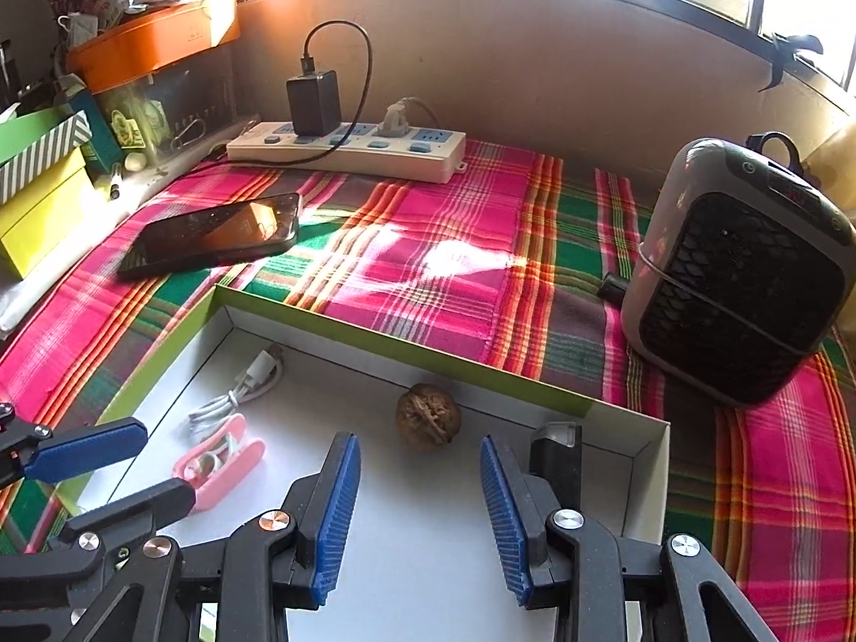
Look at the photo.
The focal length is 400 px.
Q1. Was the camera aimed too far right to have the pink clip centred?
A1. Yes.

Q2. As a shutter curtain closes across the frame starting from the left, which is hidden last, the pink clip or the walnut?
A2. The walnut.

